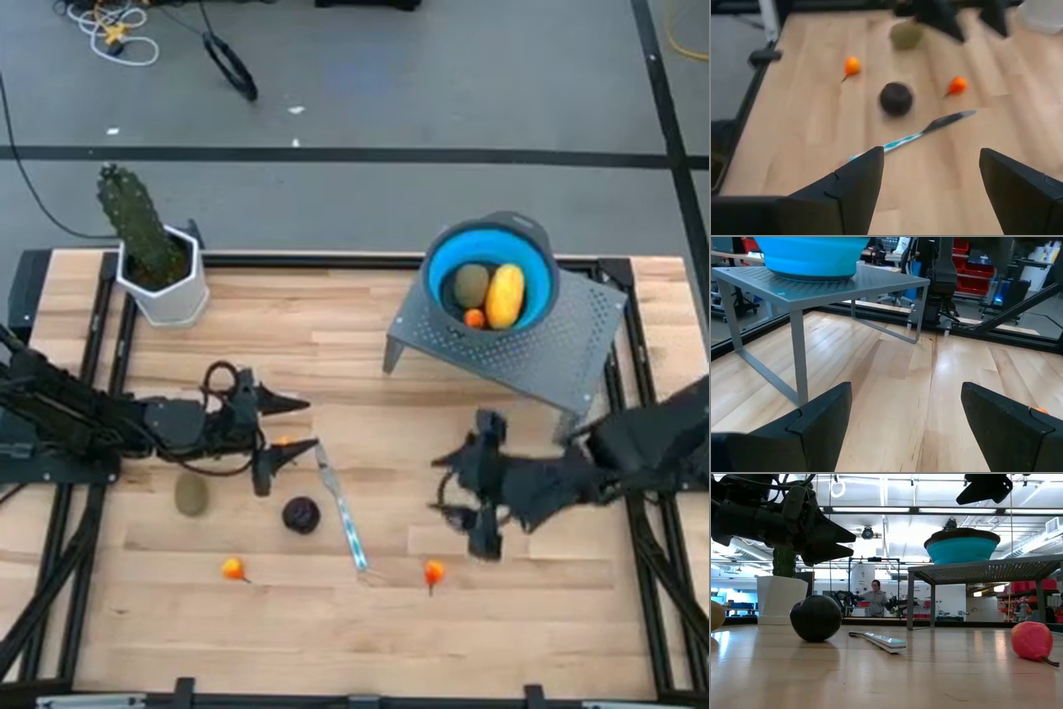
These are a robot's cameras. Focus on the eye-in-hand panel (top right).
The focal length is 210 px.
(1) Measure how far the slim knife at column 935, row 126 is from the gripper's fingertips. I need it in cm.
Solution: Approx. 25 cm
